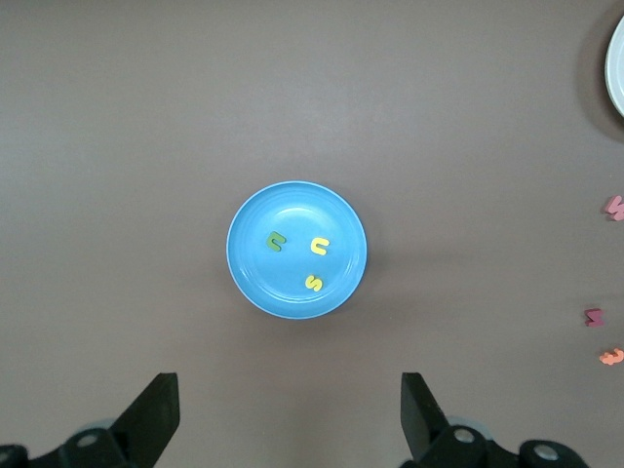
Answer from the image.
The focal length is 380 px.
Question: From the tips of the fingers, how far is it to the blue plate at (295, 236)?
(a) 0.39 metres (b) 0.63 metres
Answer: (a)

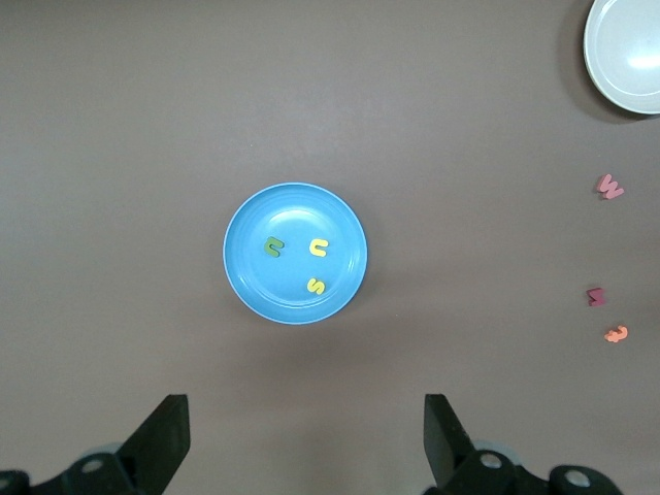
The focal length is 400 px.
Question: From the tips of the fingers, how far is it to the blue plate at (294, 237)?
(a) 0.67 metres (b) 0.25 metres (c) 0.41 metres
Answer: (c)

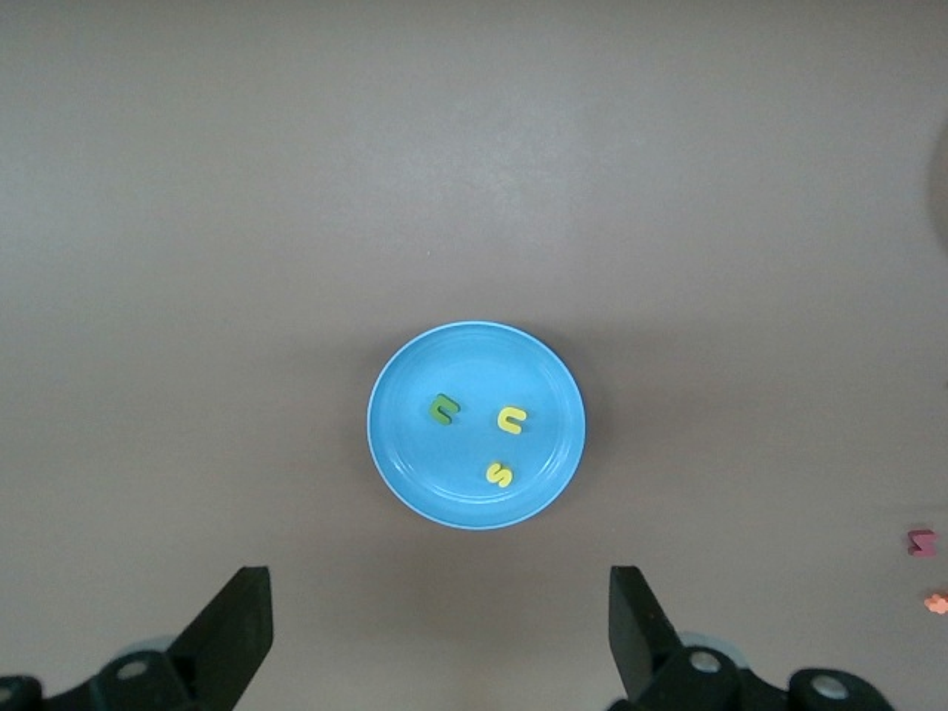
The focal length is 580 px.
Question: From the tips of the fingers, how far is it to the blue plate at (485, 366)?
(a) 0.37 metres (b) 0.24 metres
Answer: (a)

